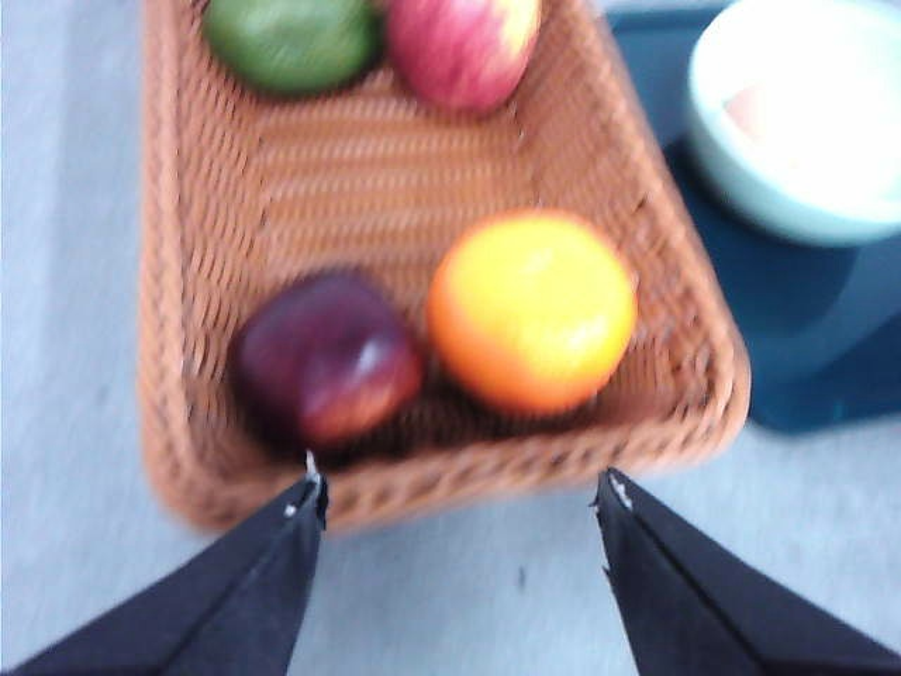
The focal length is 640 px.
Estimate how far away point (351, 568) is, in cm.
24.2
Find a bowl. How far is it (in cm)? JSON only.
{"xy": [793, 80], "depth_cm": 35.0}
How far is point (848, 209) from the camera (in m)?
0.268
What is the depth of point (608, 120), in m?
0.275
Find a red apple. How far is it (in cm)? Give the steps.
Location: (461, 52)
Opposite edges: (392, 56), (528, 56)
Apparent size = 528 - 392 = 136 px
True size: about 6.4 cm
Distance from the camera = focal length * true size / apparent size = 640 * 6.4 / 136 = 30.1 cm
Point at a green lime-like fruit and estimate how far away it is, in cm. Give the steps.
Location: (283, 45)
Opposite edges: (211, 47), (380, 47)
Apparent size = 380 - 211 = 169 px
True size: about 7.7 cm
Distance from the camera = focal length * true size / apparent size = 640 * 7.7 / 169 = 29.2 cm
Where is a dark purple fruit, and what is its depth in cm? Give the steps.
Location: (327, 359)
Opposite edges: (252, 413), (395, 312)
Apparent size = sqrt((395 - 252)^2 + (413 - 312)^2) = 175 px
True size: about 5.7 cm
Distance from the camera = focal length * true size / apparent size = 640 * 5.7 / 175 = 20.8 cm
